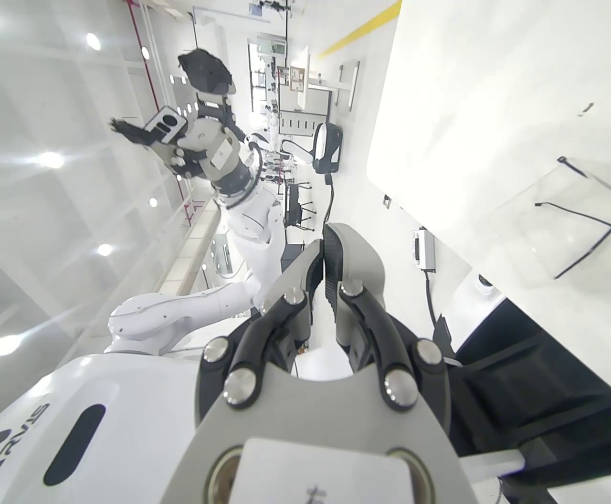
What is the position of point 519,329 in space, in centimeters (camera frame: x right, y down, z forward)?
(53.3, 25.3, 57.9)

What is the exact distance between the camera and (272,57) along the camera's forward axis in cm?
558.6

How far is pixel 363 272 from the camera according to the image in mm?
100

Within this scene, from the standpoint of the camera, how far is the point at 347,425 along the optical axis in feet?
0.164

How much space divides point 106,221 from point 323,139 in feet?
16.045

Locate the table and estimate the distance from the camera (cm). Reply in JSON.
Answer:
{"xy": [477, 95], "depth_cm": 31.0}

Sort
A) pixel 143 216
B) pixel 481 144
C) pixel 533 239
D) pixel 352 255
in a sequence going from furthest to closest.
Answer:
pixel 143 216, pixel 481 144, pixel 533 239, pixel 352 255

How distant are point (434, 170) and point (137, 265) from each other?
21.940ft

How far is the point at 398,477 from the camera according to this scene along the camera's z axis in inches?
1.64

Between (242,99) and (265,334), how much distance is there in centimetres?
741.6

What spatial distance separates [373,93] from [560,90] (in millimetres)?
2254

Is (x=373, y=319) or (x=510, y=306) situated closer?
(x=373, y=319)

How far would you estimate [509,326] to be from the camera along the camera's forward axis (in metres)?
0.591

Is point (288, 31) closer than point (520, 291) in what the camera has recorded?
No

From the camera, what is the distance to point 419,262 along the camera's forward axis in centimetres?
134.5

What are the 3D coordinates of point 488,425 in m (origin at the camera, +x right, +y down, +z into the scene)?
(0.388, 0.448, 0.500)

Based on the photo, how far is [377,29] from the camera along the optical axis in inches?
78.00

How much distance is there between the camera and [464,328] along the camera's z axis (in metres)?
0.684
